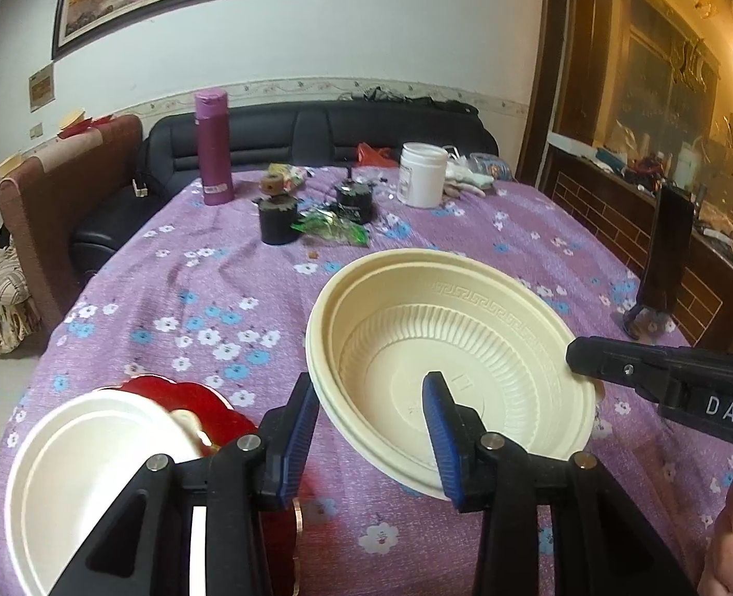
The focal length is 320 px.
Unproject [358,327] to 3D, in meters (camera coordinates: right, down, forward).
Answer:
(-0.004, 0.015, 0.166)

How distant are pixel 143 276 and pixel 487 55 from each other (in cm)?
198.3

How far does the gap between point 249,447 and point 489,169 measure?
1373mm

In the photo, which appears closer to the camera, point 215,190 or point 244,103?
point 215,190

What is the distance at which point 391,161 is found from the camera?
1.182 meters

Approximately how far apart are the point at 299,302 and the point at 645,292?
16.77 inches

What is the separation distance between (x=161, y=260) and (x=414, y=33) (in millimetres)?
1738

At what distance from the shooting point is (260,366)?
0.272 meters

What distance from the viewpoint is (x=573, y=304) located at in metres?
0.365

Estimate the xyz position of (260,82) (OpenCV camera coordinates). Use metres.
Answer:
(-0.573, -1.151, 1.353)

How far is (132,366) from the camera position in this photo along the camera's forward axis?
23.5cm

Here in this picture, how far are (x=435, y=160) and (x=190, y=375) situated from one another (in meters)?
0.494

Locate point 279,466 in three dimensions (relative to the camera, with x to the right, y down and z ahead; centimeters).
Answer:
(-2.3, 4.4, 7.3)

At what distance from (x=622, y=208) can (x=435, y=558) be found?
123.9 centimetres

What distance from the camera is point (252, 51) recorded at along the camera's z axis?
1233 mm

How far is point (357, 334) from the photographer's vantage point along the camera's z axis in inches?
6.51

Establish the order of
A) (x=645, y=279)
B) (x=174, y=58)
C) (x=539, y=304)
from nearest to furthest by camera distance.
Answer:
(x=539, y=304) → (x=645, y=279) → (x=174, y=58)

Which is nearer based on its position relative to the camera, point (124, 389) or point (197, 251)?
point (124, 389)

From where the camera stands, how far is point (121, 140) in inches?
44.92

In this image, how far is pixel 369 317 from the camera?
17.2cm

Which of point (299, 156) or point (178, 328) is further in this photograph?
point (299, 156)

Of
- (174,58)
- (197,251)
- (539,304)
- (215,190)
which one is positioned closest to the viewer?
(539,304)

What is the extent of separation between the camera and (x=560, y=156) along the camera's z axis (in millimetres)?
1207
